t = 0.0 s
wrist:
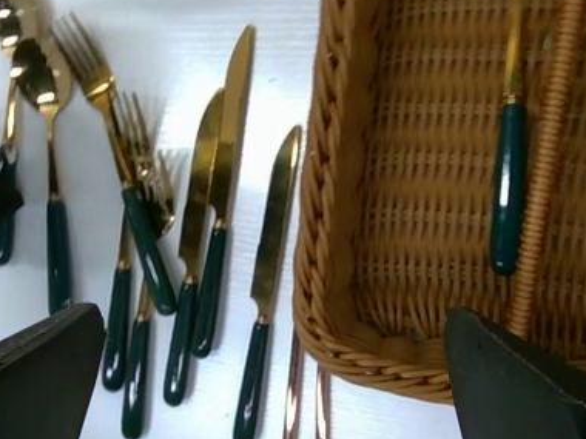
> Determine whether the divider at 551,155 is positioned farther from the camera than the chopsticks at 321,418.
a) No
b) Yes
a
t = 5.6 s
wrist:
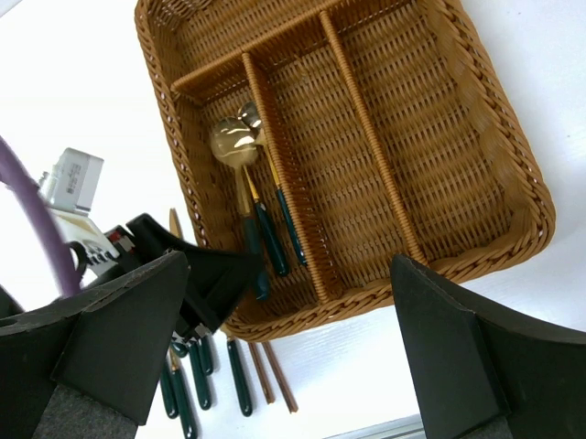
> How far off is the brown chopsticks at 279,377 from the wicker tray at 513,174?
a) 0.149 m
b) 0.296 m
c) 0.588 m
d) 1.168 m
b
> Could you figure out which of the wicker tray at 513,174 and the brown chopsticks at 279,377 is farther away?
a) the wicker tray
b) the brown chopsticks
b
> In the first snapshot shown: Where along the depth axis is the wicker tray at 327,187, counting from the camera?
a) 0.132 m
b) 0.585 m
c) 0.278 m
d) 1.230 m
c
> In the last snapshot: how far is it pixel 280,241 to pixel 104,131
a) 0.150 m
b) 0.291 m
b
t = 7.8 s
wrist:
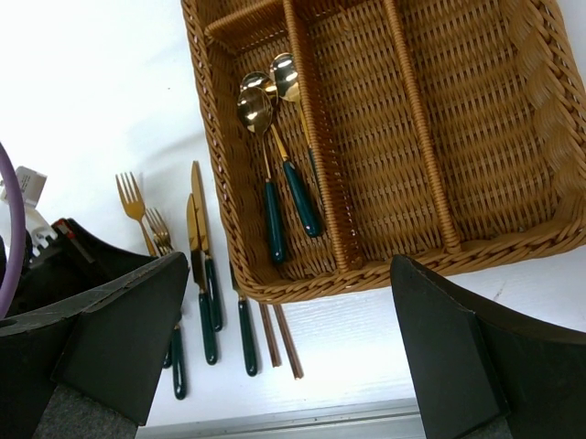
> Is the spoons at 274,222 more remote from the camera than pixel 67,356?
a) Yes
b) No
a
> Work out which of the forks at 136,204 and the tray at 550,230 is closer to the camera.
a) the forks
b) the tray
b
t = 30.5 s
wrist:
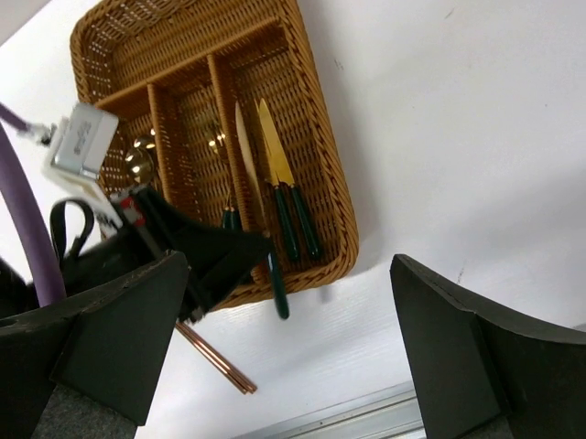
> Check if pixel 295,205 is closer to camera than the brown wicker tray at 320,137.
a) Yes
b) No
b
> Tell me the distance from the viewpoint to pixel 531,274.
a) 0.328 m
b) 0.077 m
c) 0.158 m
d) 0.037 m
a
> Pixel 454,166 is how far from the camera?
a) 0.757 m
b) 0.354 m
b
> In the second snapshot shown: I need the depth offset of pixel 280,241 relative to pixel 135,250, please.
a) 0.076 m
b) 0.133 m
b
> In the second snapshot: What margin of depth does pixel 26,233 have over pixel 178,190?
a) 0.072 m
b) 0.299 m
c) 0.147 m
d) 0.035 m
a
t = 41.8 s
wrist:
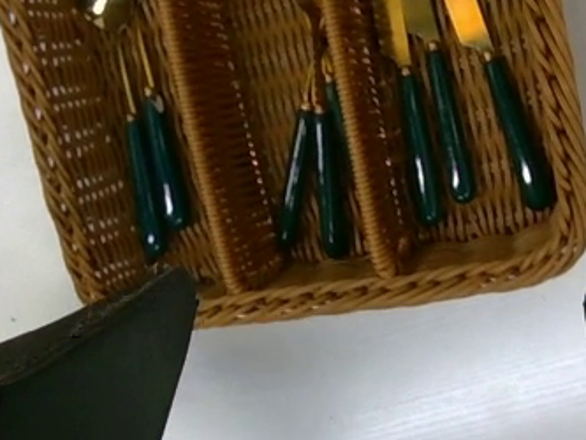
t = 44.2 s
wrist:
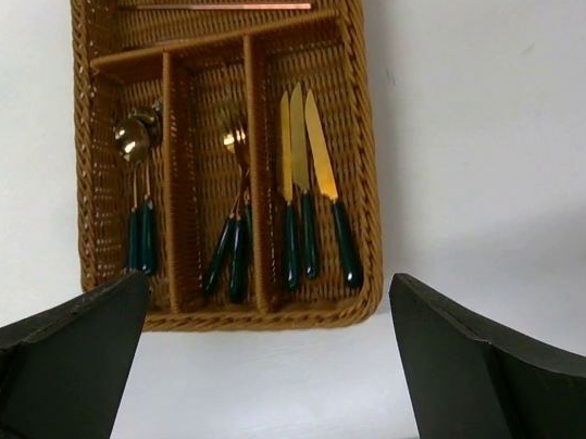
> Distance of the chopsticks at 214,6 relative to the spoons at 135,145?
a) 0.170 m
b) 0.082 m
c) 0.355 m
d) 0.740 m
a
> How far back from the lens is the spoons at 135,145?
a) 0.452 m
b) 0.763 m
a
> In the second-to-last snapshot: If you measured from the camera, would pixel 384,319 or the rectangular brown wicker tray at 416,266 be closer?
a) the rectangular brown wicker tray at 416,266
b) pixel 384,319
a
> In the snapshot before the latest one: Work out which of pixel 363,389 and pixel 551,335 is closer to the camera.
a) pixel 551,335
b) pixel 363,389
a
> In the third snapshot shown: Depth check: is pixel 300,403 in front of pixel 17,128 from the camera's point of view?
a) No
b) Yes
b
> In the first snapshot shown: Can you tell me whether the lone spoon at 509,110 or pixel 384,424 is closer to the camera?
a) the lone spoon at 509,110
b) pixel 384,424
a
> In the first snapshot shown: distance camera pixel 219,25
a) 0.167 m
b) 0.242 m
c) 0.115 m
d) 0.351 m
d
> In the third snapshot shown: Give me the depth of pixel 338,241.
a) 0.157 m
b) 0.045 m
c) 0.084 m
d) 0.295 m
d
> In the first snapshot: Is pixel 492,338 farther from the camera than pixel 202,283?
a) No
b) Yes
a
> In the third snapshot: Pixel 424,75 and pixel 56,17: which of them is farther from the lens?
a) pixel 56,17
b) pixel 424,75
a
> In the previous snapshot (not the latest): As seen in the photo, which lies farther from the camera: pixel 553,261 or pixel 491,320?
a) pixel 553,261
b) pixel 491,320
b
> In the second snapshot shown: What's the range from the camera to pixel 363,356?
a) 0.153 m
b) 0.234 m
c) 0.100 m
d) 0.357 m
d
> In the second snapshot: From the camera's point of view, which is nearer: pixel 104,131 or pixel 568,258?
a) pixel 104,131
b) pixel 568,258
b
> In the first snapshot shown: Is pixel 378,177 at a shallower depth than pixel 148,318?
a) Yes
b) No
a
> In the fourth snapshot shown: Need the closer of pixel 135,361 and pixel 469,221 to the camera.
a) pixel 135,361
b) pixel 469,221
a
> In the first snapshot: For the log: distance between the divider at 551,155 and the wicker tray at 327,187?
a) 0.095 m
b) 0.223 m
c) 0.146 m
a
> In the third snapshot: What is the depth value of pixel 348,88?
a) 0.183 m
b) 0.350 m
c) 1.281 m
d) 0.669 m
b
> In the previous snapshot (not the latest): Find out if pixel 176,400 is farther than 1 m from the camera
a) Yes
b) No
b
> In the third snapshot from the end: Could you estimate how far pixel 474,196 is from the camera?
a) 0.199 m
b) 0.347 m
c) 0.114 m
b
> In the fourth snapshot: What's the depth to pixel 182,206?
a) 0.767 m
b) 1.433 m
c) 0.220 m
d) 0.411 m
d
